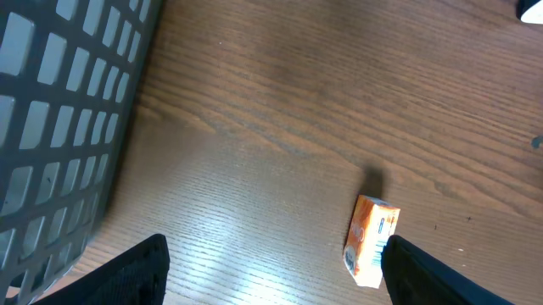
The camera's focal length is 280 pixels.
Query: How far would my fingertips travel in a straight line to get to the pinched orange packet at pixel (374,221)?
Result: 6.9 inches
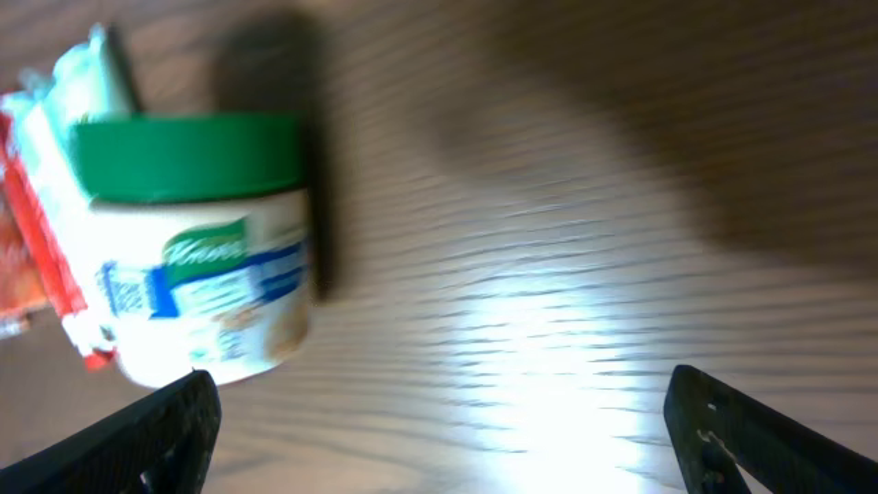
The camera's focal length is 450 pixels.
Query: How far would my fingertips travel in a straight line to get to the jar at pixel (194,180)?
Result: 3.6 inches
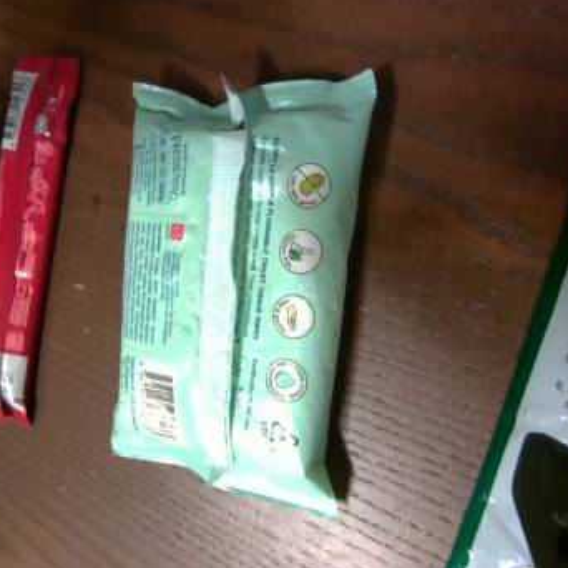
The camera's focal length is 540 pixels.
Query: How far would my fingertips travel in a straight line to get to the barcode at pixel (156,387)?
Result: 3.4 inches
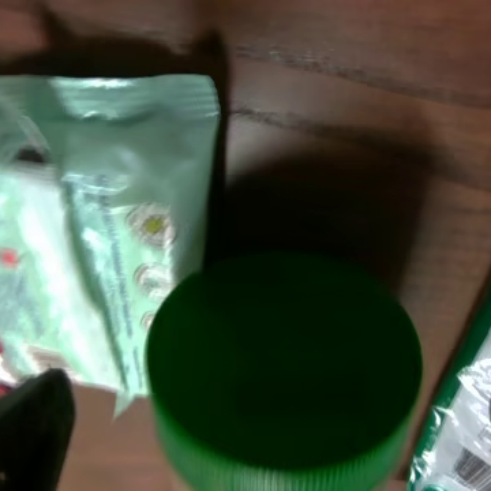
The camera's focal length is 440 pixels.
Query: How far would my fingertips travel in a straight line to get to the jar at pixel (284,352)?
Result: 0.5 inches
